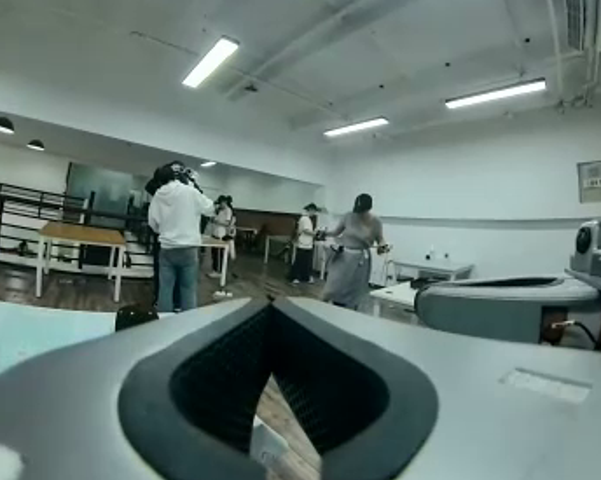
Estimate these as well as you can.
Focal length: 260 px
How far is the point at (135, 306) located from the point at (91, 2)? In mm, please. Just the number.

3720

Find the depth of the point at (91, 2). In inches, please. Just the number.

68.8

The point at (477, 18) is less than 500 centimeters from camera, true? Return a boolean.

True

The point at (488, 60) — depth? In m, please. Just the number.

2.511

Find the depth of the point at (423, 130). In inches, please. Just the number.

177.5

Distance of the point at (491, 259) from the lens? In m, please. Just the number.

3.981

